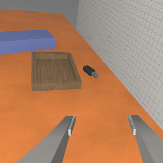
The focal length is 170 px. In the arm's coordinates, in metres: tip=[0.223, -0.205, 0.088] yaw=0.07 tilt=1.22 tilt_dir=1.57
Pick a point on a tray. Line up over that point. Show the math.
Tray: pixel (54, 71)
Going straight down, the gripper lands at: (91, 154)
Gap right in the image: about -0.077 m
Gap up in the image: about 0.154 m
Image right, in the arm's axes = (cos(yaw), sin(yaw)) = (cos(0.07), sin(0.07)) = (0.998, 0.070)
Image up, in the arm's axes = (-sin(yaw), cos(yaw)) = (-0.070, 0.998)
Move = gap right * image right + gap up * image up = -0.077 * (0.998, 0.070) + 0.154 * (-0.070, 0.998) = (-0.088, 0.148) m
New position = tip + move = (0.223, -0.205) + (-0.088, 0.148) = (0.135, -0.057) m
Length of the move = sqrt((-0.088)^2 + 0.148^2) = 0.172 m
Lined up before moving (within 0.02 m)? 0.172 >= 0.02, so no
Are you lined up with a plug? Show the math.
Plug: pixel (90, 71)
Going straight down, the gripper lands at: (91, 154)
Gap right in the image: about -0.012 m
Gap up in the image: about 0.160 m
Image right, in the arm's axes = (cos(yaw), sin(yaw)) = (cos(0.07), sin(0.07)) = (0.998, 0.070)
Image up, in the arm's axes = (-sin(yaw), cos(yaw)) = (-0.070, 0.998)
Move = gap right * image right + gap up * image up = -0.012 * (0.998, 0.070) + 0.160 * (-0.070, 0.998) = (-0.023, 0.159) m
New position = tip + move = (0.223, -0.205) + (-0.023, 0.159) = (0.200, -0.046) m
Length of the move = sqrt((-0.023)^2 + 0.159^2) = 0.161 m
Lined up (within 0.02 m)? 0.161 >= 0.02, so no
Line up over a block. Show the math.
Block: pixel (22, 41)
Going straight down, the gripper lands at: (91, 154)
Gap right in the image: about -0.153 m
Gap up in the image: about 0.213 m
Image right, in the arm's axes = (cos(yaw), sin(yaw)) = (cos(0.07), sin(0.07)) = (0.998, 0.070)
Image up, in the arm's axes = (-sin(yaw), cos(yaw)) = (-0.070, 0.998)
Move = gap right * image right + gap up * image up = -0.153 * (0.998, 0.070) + 0.213 * (-0.070, 0.998) = (-0.168, 0.202) m
New position = tip + move = (0.223, -0.205) + (-0.168, 0.202) = (0.055, -0.003) m
Length of the move = sqrt((-0.168)^2 + 0.202^2) = 0.263 m
Lined up before moving (within 0.02 m)? 0.263 >= 0.02, so no
